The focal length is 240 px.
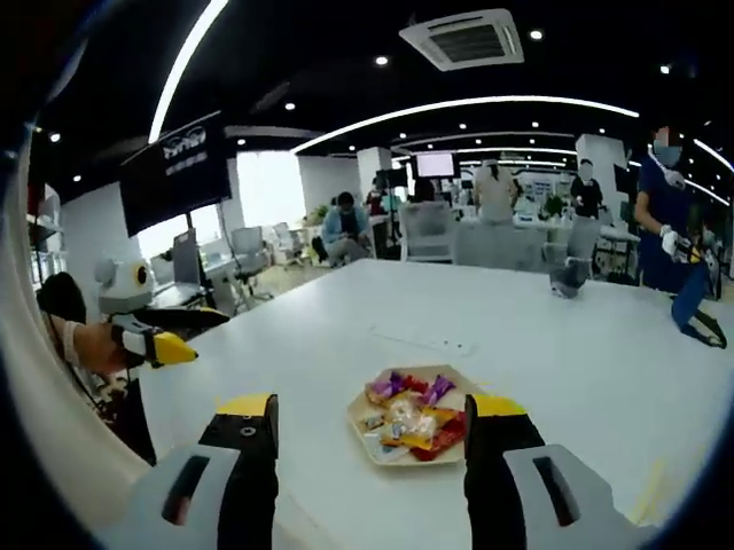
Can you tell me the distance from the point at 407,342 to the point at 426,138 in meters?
5.860

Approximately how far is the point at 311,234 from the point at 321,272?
723 millimetres

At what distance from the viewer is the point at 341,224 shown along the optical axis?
8.563 ft

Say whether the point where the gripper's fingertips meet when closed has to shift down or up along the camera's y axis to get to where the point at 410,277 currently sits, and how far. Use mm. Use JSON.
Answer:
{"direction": "up", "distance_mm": 77}

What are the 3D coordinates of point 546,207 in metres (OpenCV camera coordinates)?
(2.165, -0.936, 2.332)

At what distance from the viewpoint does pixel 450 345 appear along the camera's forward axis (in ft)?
1.669

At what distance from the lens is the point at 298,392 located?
1.370 feet

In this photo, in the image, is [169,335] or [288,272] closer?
[169,335]

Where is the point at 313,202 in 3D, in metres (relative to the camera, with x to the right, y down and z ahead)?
(-1.420, -1.995, 5.617)

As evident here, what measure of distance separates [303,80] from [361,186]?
13.087ft

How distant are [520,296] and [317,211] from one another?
414.3cm

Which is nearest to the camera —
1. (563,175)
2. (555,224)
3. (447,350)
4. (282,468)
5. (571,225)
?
(282,468)

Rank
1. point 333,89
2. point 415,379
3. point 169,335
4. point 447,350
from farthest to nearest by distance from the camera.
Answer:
point 333,89 → point 447,350 → point 415,379 → point 169,335

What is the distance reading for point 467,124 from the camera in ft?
13.412

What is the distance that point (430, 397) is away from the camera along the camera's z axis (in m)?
0.348

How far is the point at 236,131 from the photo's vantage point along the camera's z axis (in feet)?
10.328

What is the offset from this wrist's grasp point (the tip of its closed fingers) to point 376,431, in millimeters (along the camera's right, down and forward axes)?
(-4, 153, 168)

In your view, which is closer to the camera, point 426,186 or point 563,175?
point 426,186

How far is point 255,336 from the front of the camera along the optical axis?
641 millimetres

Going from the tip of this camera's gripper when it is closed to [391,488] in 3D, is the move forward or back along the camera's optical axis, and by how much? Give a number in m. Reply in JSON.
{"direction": "forward", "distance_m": 0.095}

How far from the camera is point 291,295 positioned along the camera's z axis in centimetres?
93.9

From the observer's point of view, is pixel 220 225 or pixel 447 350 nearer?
pixel 447 350

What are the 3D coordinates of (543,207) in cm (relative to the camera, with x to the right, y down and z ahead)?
(216.5, -95.4, 240.3)

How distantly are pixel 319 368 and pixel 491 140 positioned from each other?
21.197 ft

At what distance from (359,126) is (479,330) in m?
4.834

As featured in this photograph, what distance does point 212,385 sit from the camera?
1.404 ft

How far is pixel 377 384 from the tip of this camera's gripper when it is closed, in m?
0.272
